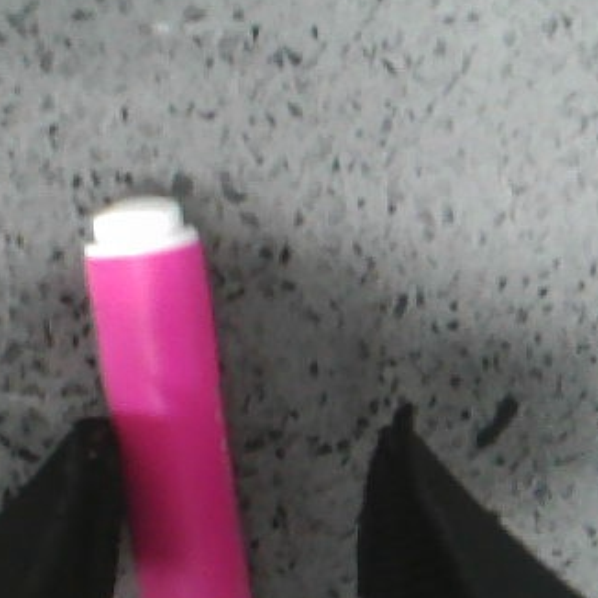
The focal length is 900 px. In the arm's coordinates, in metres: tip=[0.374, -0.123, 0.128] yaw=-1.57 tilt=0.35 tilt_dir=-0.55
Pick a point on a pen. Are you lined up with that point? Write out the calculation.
Pen: at (171, 455)
Going straight down, the gripper lands at: (241, 490)
Error right in the image ≈ -0.009 m
Error up in the image ≈ 0.006 m
Image right, in the arm's axes = (cos(yaw), sin(yaw)) = (cos(-1.57), sin(-1.57)) = (0.001, -1.000)
Image up, in the arm's axes = (-sin(yaw), cos(yaw)) = (1.000, 0.001)
Move = error right × image right + error up × image up = -0.009 × (0.001, -1.000) + 0.006 × (1.000, 0.001) = (0.006, 0.009) m
New position = tip + move = (0.374, -0.123) + (0.006, 0.009) = (0.380, -0.114) m
Distance to move = √(0.006² + 0.009²) = 0.011 m
Lined up (within 0.02 m)? 0.011 < 0.02, so yes
